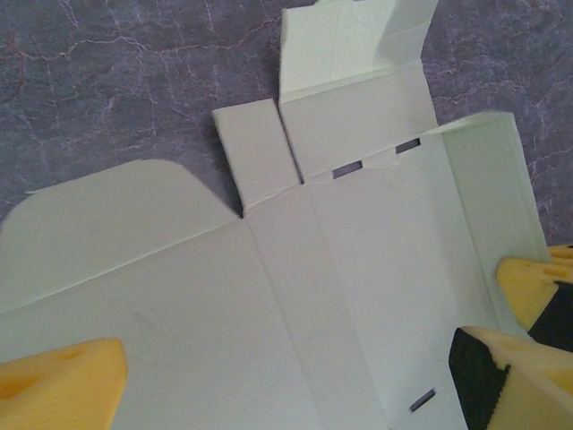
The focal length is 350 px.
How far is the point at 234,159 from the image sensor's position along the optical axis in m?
0.166

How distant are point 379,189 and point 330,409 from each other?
0.396 feet

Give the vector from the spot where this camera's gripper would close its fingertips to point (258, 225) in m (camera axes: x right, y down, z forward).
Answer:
(-0.013, -0.030, 0.076)

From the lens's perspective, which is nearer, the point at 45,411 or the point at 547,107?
the point at 45,411

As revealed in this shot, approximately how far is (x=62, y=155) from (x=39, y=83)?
29 millimetres

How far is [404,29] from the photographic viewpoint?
0.194 meters

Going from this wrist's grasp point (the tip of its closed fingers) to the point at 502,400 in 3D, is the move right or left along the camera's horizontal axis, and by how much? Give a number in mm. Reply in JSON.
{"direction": "right", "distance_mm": 45}

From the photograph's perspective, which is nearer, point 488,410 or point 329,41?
point 488,410

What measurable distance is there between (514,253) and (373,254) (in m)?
0.091

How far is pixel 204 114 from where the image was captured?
161 mm

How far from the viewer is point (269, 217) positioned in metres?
0.172

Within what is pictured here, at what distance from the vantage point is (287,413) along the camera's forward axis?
0.569 feet

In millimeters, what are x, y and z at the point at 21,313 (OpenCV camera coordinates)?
(-99, 37, 132)

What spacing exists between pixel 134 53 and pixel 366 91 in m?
0.120

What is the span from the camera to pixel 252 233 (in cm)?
16.8

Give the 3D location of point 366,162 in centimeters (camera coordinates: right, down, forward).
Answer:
(4.7, -3.0, 19.6)

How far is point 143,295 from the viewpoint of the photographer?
0.149 m

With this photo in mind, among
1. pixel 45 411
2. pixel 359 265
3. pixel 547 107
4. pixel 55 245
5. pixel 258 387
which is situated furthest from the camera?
pixel 547 107

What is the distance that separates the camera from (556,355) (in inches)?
2.86

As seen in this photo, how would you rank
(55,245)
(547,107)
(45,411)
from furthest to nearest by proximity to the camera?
(547,107), (55,245), (45,411)

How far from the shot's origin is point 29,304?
133mm

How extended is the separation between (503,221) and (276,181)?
14.3 centimetres

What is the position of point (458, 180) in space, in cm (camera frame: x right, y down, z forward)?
(11.2, -2.2, 22.3)

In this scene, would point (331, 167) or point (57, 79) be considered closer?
point (57, 79)

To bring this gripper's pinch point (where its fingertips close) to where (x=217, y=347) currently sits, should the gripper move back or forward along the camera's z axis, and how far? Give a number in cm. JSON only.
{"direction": "forward", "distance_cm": 6.7}

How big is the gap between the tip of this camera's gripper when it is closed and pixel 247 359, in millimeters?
82

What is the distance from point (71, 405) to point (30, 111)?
4.50 inches
